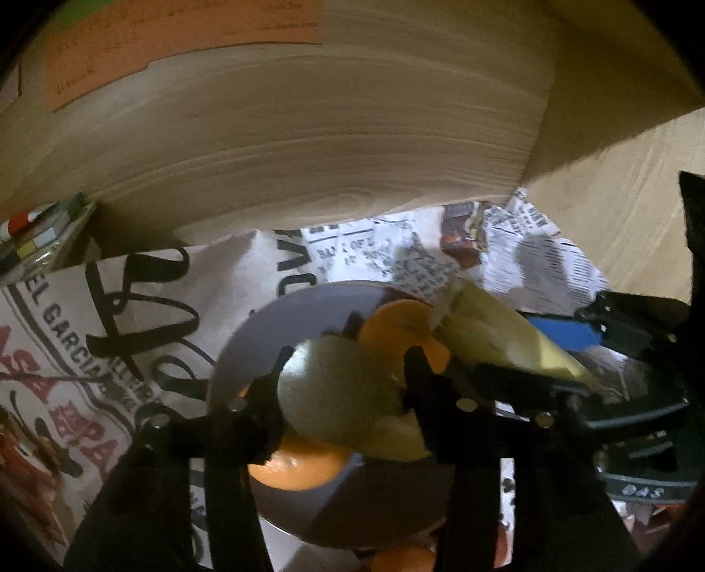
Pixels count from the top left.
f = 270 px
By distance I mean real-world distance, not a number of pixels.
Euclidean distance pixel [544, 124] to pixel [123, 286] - 466 mm.
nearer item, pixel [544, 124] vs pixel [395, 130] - Pixel [395, 130].
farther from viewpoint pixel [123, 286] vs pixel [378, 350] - Pixel [378, 350].
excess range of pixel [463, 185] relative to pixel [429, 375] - 202 mm.
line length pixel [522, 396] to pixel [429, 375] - 41 mm.
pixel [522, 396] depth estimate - 86 mm.
